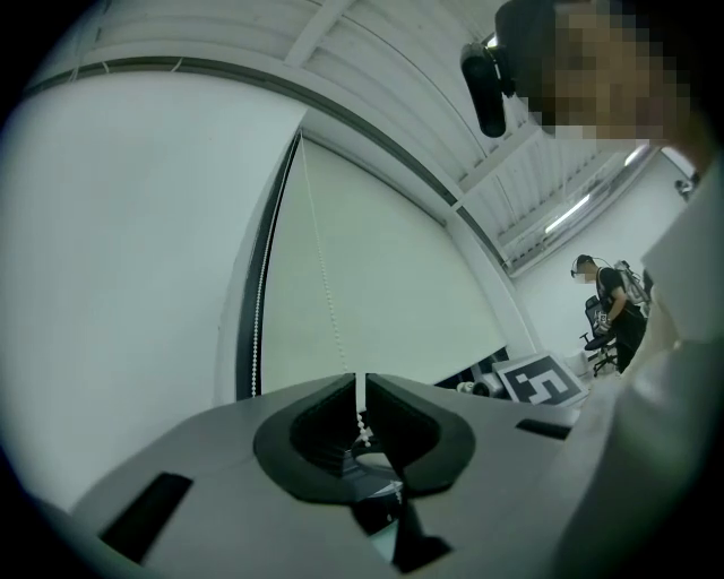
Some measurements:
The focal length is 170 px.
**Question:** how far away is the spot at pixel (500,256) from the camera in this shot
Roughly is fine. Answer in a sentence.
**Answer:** The camera is separated from the spot at pixel (500,256) by 2.4 m.

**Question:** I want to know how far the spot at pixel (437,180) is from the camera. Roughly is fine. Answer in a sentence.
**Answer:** The camera is separated from the spot at pixel (437,180) by 1.3 m.

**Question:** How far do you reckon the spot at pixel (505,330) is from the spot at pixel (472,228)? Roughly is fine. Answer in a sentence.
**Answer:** The actual distance between the spot at pixel (505,330) and the spot at pixel (472,228) is close to 1.4 m.

